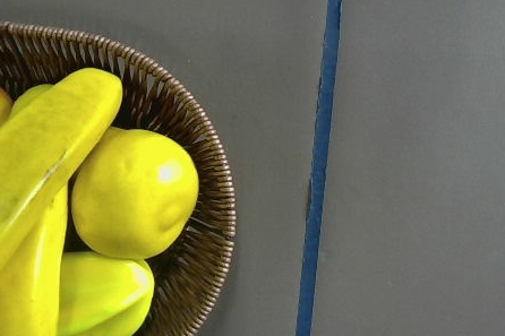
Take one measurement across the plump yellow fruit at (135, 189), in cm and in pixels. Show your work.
Actual span ≈ 7.5 cm
Edge pixels: (113, 256), (155, 133)
Apparent span = sqrt((155 - 113)^2 + (256 - 133)^2) = 130 px
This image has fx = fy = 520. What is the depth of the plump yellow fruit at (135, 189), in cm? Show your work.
Depth = focal length * actual span / apparent span = 520 * 7.5 / 130 = 30.0 cm
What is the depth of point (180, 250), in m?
0.353
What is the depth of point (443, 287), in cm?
36.1
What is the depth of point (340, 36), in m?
0.362
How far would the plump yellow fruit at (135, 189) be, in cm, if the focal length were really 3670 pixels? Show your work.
Depth = focal length * actual span / apparent span = 3670 * 7.5 / 130 = 211.7 cm
